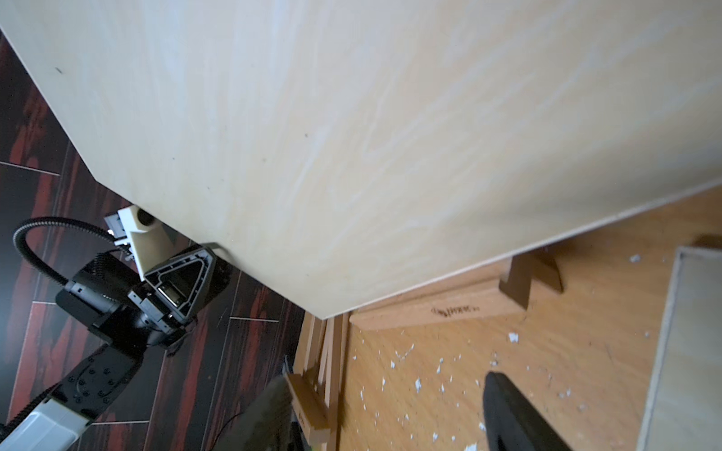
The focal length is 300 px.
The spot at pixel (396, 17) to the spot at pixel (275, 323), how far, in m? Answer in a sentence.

The actual distance between the spot at pixel (396, 17) and the spot at pixel (275, 323) is close to 0.778 metres.

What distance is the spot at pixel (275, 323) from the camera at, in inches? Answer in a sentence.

Relative to the camera, the spot at pixel (275, 323) sits at a depth of 30.5 inches.

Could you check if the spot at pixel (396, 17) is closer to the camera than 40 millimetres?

nope

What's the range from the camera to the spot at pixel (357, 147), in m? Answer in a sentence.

From the lens, the spot at pixel (357, 147) is about 0.131 metres away.

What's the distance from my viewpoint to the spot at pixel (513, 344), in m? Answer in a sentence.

Relative to the camera, the spot at pixel (513, 344) sits at a depth of 0.189 metres.

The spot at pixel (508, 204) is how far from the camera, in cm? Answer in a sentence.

The distance from the camera to the spot at pixel (508, 204) is 12.5 centimetres.

